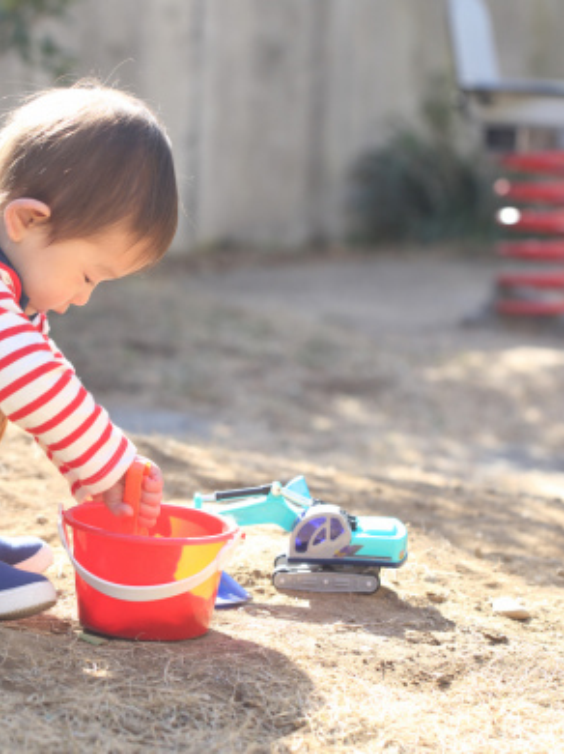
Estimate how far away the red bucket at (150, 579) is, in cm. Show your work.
Opposite edges: (60, 541), (240, 541)
True span ≈ 33.9 cm
Span in pixels = 240 - 60 = 180 px
Focal length ≈ 1200 px
Distance from the camera = focal length × true span / span in pixels = 1200 × 33.9 / 180 = 226.0 cm
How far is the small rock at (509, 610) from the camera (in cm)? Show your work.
Opposite edges: (491, 603), (531, 617)
True span ≈ 9.0 cm
Span in pixels = √((531 - 491)² + (617 - 603)²) = 42 px
Distance from the camera = focal length × true span / span in pixels = 1200 × 9.0 / 42 = 257.1 cm
